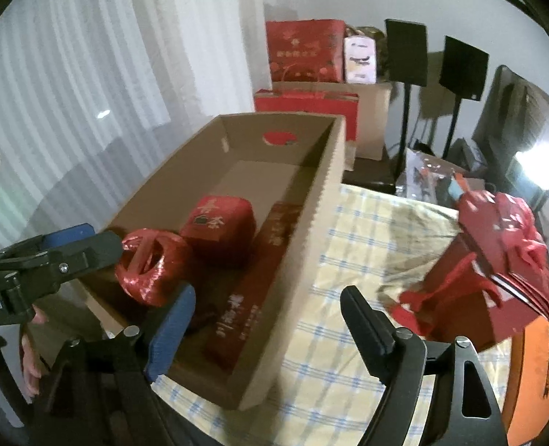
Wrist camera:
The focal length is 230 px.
Q1. 0.6 metres — is the checked cloth @ (x=365, y=275) closer than that to the camera?
A1. yes

Q2. Can you tell how far the long red box @ (x=251, y=293) is from the camera in m? Tell me briefly.
A2. 0.251 metres from the camera.

Q3. Compute the norm of the vector from the point at (x=262, y=346) to the point at (x=436, y=276). Measure in m. Tell me briefly.
A3. Best guess: 0.211 metres.

Q4. Between the checked cloth @ (x=365, y=275) and the long red box @ (x=251, y=293), what's the distance in m? Answer in a sentence.
A4. I get 0.143 metres.

Q5. The coil @ (x=152, y=264) closer than 0.48 metres to the lens?
A5. yes

Q6. How far back from the lens is the point at (x=176, y=277) in m? Tell me briefly.
A6. Estimated at 0.219 metres.

